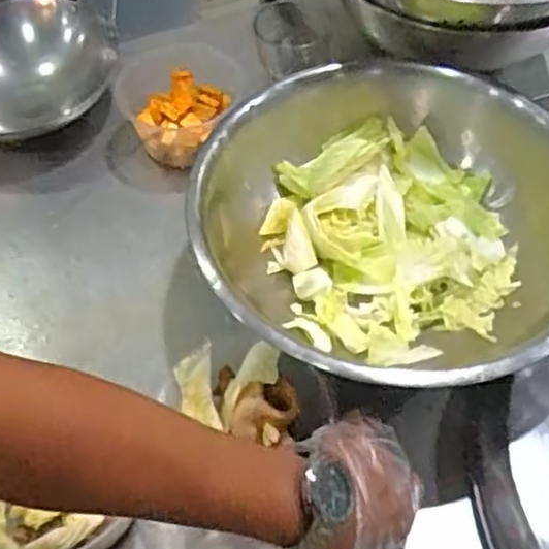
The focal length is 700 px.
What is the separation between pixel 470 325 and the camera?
68.1 centimetres

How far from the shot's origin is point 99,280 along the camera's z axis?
0.776 m

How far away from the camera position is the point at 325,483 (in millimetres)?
459

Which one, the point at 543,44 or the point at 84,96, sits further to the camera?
the point at 84,96

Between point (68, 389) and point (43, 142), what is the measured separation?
52.3cm

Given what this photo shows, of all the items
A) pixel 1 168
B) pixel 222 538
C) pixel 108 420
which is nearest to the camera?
pixel 108 420

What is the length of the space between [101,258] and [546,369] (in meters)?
0.457

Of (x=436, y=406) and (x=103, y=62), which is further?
(x=103, y=62)

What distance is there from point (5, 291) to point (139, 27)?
419mm

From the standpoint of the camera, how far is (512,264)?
693mm

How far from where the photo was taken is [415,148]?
0.748 m

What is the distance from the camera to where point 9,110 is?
2.856 ft

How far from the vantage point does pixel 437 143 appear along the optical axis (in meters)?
0.745

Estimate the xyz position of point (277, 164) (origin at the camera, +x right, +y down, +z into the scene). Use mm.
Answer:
(3, -119, 756)

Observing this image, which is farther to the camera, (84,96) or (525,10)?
(84,96)

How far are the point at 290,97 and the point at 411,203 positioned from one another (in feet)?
0.557

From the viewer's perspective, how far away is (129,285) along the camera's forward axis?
777 mm

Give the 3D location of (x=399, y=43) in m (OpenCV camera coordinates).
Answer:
(0.129, -0.238, 0.714)

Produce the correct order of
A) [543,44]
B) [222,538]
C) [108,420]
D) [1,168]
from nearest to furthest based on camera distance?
[108,420], [222,538], [543,44], [1,168]

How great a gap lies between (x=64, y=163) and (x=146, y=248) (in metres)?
0.169

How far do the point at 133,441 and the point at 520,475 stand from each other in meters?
0.347

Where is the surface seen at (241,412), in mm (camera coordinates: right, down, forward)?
(-27, 112, 587)

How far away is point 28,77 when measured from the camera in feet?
2.952
